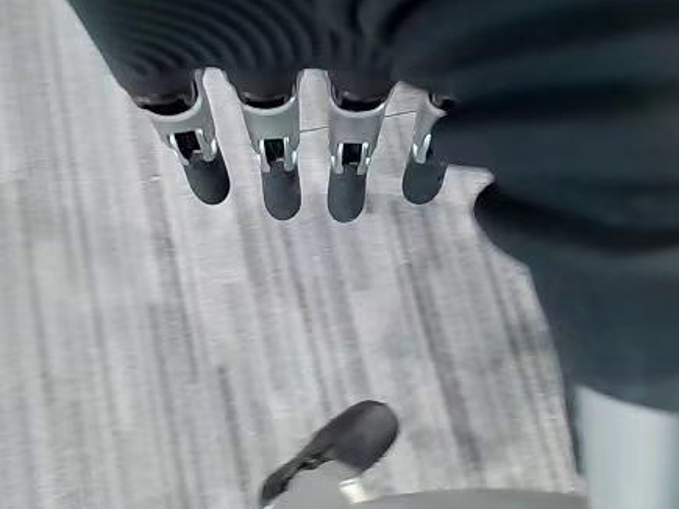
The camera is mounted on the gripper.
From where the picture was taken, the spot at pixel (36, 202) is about 56.7 centimeters away.
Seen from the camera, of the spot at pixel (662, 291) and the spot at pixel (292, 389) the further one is the spot at pixel (292, 389).
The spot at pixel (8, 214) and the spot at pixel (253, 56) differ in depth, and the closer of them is the spot at pixel (253, 56).
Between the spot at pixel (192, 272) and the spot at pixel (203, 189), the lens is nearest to the spot at pixel (203, 189).
